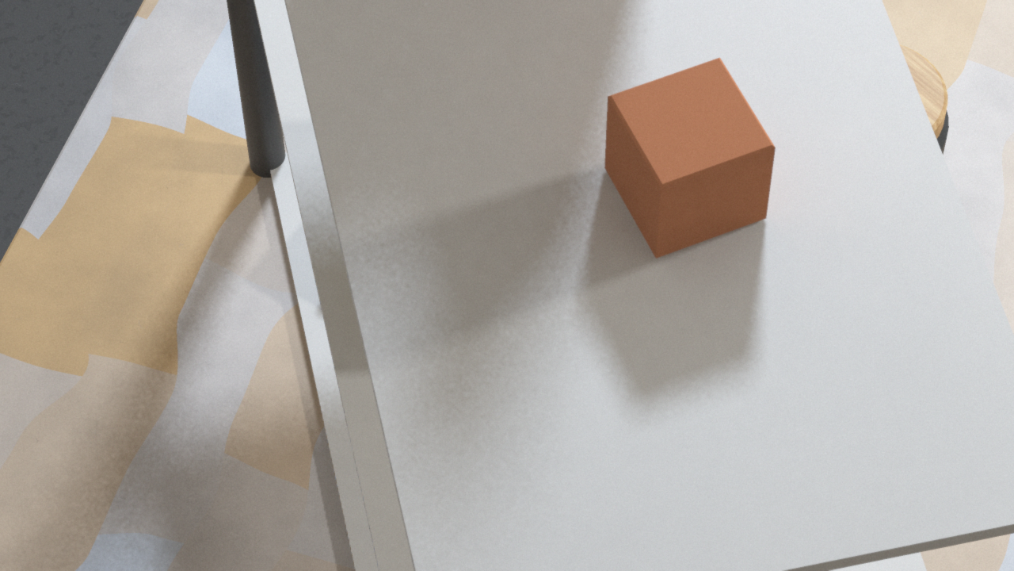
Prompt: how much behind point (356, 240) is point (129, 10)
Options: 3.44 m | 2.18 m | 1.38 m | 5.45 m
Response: 1.38 m

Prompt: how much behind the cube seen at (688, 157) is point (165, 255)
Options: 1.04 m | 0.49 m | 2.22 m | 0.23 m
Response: 0.49 m

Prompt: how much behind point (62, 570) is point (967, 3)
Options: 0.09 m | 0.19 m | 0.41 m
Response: 0.19 m

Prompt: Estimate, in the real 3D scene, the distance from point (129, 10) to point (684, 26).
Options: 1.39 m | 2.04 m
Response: 1.39 m

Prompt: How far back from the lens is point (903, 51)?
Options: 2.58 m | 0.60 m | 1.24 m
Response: 1.24 m

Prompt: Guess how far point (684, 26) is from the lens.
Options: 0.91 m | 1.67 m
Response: 0.91 m

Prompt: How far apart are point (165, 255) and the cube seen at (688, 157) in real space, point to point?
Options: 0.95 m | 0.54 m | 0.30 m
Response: 0.54 m

